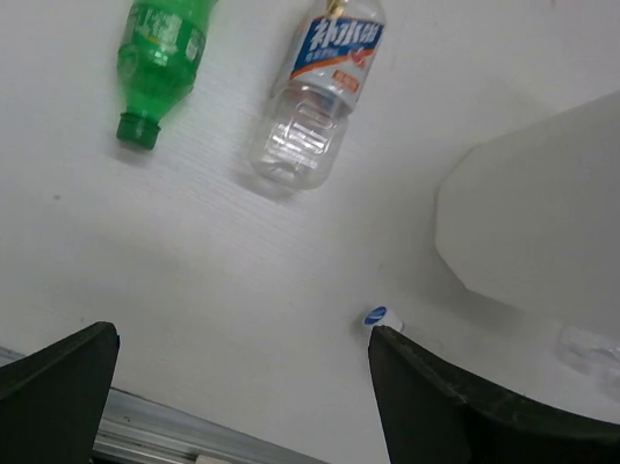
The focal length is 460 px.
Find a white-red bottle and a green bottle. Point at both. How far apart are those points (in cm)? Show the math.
White-red bottle: at (318, 99), depth: about 36.5 cm
Green bottle: at (159, 58), depth: about 33.1 cm
Difference across the image: about 12.2 cm
Depth difference = 36.5 - 33.1 = 3.4 cm
Total distance = sqrt(difference across the image^2 + depth difference^2) = sqrt(12.2^2 + 3.4^2) = 12.7 cm
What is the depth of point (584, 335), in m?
0.523
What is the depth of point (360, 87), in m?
0.368
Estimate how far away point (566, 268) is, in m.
0.307
